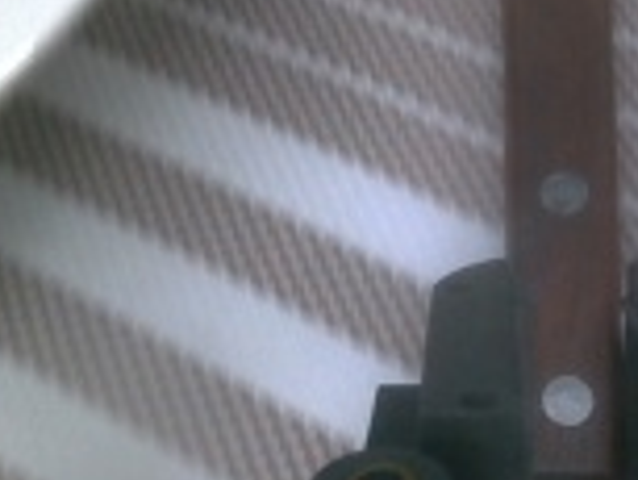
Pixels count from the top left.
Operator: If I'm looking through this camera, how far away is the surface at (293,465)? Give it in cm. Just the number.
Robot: 11.0
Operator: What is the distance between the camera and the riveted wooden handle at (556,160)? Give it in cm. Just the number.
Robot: 9.6
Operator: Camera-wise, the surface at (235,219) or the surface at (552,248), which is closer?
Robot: surface at (552,248)
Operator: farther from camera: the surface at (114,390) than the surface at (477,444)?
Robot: Yes
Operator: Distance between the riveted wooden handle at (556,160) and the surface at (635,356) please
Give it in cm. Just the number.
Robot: 2.5
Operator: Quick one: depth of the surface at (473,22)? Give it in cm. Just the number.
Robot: 13.4
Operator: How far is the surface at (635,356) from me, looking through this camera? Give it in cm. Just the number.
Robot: 8.1
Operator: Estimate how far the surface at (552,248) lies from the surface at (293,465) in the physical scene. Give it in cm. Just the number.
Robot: 4.2
